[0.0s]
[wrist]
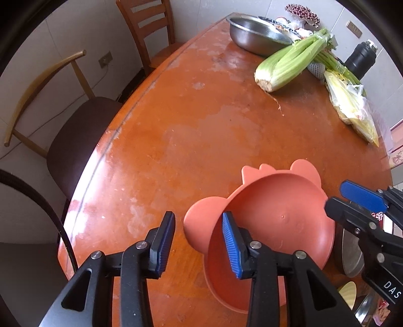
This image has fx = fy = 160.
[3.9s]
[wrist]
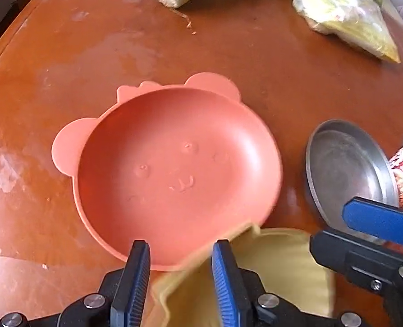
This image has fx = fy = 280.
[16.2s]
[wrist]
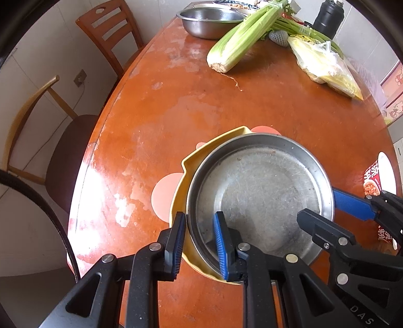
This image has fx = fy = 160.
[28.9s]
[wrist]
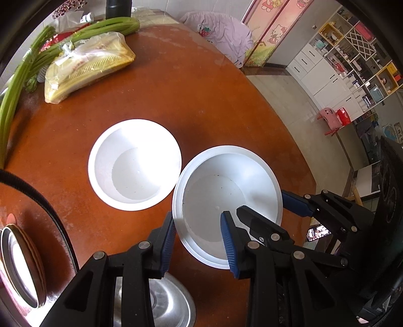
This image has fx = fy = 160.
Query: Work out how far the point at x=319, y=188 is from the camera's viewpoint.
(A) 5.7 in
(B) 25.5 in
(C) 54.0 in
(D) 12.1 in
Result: (C)
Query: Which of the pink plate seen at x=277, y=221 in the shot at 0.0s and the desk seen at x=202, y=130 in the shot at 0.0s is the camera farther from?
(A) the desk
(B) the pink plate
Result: (A)
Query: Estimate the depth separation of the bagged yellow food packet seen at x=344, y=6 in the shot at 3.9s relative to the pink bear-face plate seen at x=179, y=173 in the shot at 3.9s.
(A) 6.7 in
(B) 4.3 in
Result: (B)
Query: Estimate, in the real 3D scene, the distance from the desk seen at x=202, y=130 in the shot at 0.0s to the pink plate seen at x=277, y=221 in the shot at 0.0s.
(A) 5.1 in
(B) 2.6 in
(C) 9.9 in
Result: (A)
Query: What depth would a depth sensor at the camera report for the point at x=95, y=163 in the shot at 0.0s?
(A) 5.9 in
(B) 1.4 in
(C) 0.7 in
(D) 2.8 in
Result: (A)
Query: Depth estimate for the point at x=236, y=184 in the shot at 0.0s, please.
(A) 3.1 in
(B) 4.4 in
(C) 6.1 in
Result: (C)
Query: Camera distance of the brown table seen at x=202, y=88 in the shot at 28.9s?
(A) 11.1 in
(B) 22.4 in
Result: (A)
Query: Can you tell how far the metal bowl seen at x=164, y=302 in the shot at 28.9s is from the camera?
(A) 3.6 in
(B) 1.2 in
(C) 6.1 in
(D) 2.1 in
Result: (C)
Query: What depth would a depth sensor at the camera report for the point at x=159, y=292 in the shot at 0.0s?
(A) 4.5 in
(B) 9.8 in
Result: (A)
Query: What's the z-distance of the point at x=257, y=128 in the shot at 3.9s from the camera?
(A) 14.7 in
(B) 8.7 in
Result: (B)
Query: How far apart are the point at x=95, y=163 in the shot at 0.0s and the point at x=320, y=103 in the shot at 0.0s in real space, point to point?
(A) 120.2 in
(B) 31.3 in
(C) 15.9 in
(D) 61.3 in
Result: (C)
